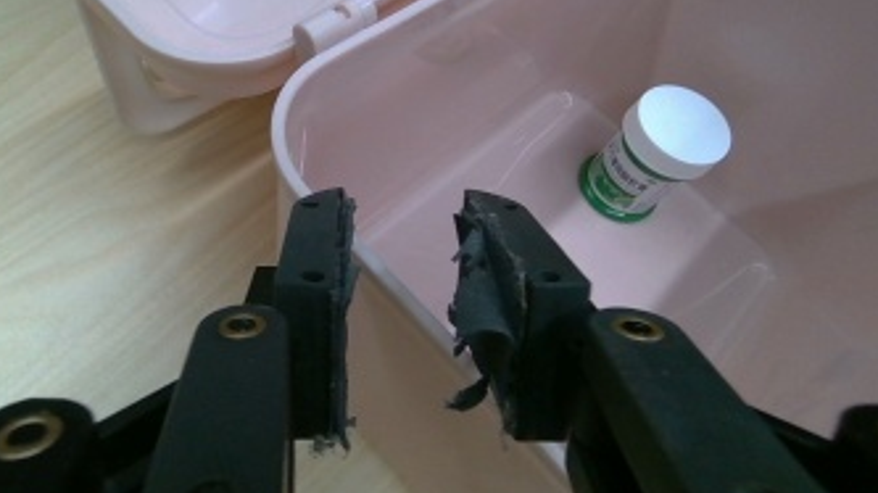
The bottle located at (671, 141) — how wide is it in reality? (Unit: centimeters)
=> About 3.3cm.
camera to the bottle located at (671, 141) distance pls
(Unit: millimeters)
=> Estimated at 229mm.
